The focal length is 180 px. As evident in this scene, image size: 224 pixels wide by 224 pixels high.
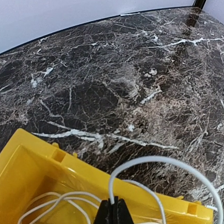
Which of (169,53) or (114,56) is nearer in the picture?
(114,56)

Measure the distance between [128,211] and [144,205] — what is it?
19mm

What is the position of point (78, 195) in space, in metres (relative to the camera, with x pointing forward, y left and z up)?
(0.155, 0.032, -0.080)

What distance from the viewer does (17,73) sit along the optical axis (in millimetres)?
232

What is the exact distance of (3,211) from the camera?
0.10 metres

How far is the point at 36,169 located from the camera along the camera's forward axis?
0.13m

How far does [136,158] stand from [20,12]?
29.6 cm

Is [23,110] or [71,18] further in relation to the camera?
[71,18]

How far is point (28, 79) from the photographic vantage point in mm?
228

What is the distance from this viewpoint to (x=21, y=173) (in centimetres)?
10.8

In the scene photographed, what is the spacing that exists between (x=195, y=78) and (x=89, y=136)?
204 millimetres

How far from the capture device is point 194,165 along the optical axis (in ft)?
0.62

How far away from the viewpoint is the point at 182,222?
10.5 cm

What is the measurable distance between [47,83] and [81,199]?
6.13 inches

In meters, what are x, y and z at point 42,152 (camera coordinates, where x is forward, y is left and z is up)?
(0.099, 0.042, -0.024)

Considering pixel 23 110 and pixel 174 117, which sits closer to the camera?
pixel 23 110

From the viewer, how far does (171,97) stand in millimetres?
243
